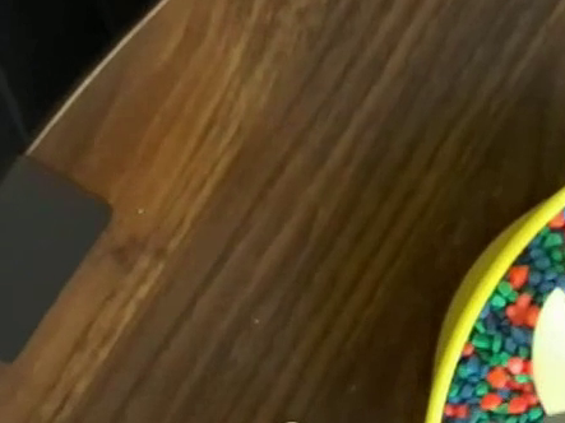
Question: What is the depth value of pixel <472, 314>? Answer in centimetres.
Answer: ~22.3 centimetres.

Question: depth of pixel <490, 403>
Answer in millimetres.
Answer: ~261 millimetres.

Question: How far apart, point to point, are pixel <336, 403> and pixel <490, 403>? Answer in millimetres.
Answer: ~53 millimetres.

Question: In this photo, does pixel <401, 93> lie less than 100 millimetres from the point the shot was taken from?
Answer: No.

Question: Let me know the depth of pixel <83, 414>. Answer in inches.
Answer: ~10.8 inches.

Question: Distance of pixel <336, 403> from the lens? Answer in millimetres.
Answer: ~293 millimetres.

